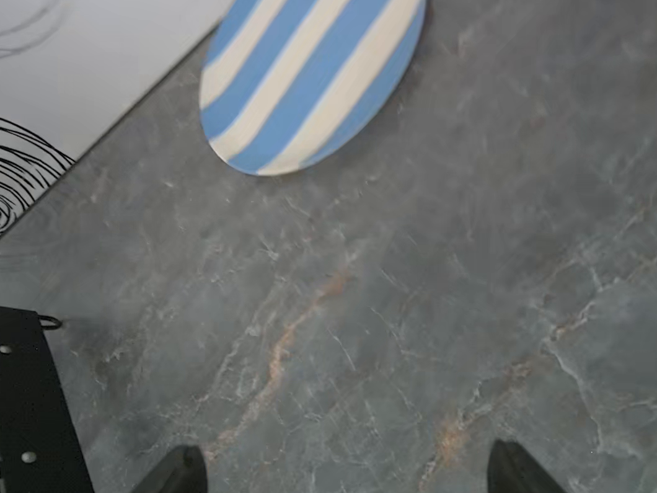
Query: How far away from the viewer does the spot at [103, 485] sit?
Result: 32.3 cm.
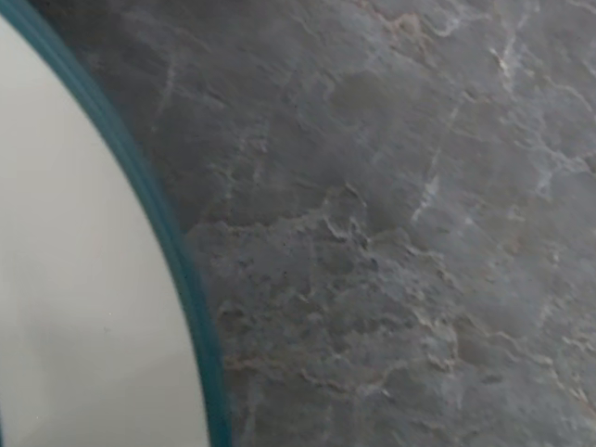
Query: How far away from the viewer does the spot at [310, 244] sit?
Result: 13.2 cm.
